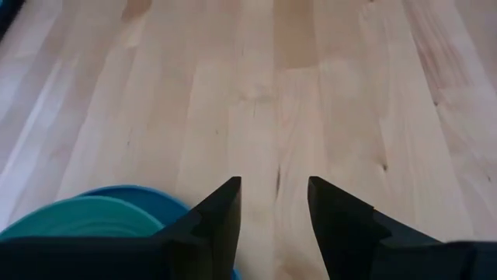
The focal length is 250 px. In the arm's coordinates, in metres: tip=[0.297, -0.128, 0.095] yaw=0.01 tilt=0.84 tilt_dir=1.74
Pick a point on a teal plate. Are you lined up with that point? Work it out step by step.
Teal plate: at (78, 218)
Going straight down, the gripper lands at: (288, 226)
Error right in the image ≈ -0.173 m
Error up in the image ≈ 0.008 m
Image right, in the arm's axes = (cos(yaw), sin(yaw)) = (cos(0.01), sin(0.01)) = (1.000, 0.010)
Image up, in the arm's axes = (-sin(yaw), cos(yaw)) = (-0.010, 1.000)
Move = error right × image right + error up × image up = -0.173 × (1.000, 0.010) + 0.008 × (-0.010, 1.000) = (-0.173, 0.006) m
Goal = tip + move = (0.297, -0.128) + (-0.173, 0.006) = (0.124, -0.122) m
Length of the move = √((-0.173)² + 0.006²) = 0.173 m
Lined up (within 0.02 m)? 0.173 ≥ 0.02, so no
